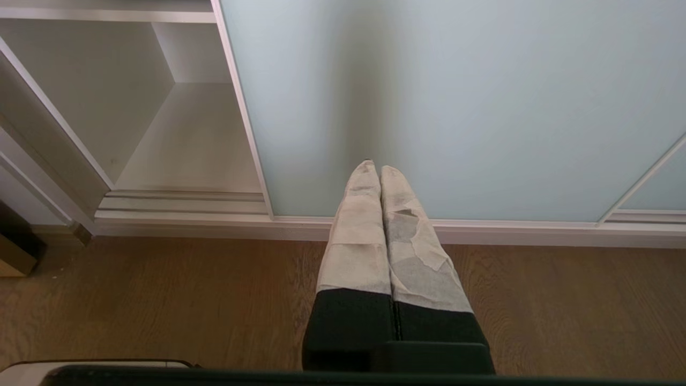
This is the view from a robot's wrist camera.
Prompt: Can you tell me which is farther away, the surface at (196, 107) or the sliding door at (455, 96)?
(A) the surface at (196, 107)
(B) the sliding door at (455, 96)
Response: (A) the surface at (196, 107)

